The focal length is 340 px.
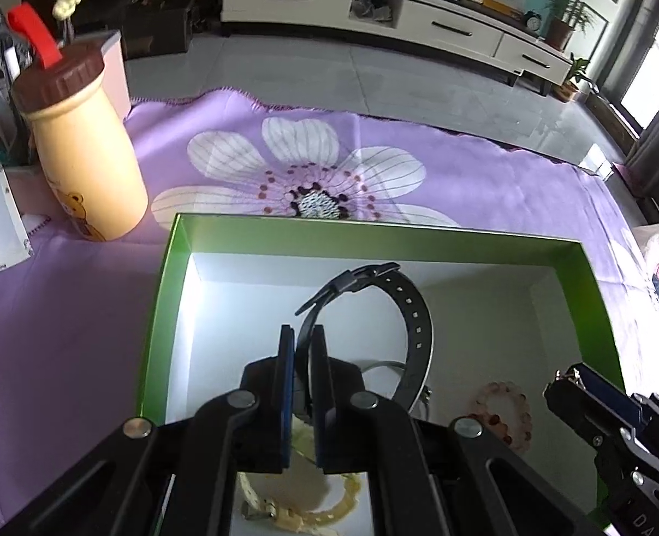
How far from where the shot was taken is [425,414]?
19.6 centimetres

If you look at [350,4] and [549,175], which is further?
[350,4]

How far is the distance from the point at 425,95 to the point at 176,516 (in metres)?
1.541

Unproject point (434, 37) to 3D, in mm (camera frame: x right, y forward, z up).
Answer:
(569, 1357, 1152)

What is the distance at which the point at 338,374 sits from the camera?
0.315 feet

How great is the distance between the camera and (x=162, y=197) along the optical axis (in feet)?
0.808

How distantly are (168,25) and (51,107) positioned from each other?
1426 millimetres

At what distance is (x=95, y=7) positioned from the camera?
59.70 inches

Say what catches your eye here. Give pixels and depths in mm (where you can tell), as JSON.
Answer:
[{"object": "purple flowered cloth", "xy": [54, 329], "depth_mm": 173}, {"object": "TV cabinet", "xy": [382, 17], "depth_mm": 1324}, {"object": "brown cap", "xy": [61, 79], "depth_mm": 112}, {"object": "green box", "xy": [377, 230], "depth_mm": 176}, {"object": "pencil holder", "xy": [0, 143]}, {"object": "black watch", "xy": [409, 307], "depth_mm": 144}]

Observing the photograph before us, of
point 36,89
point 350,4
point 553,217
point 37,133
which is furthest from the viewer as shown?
point 350,4

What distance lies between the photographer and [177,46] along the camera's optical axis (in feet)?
3.743

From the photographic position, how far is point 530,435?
19.5 centimetres

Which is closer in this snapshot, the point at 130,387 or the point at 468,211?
the point at 130,387

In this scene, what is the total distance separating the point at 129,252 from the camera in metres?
0.215

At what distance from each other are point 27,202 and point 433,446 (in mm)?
308

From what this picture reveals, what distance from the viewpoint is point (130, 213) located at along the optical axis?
0.711ft

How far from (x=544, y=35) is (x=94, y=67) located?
2383mm

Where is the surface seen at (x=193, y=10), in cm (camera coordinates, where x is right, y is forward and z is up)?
(-60.8, 112.3, 119.9)
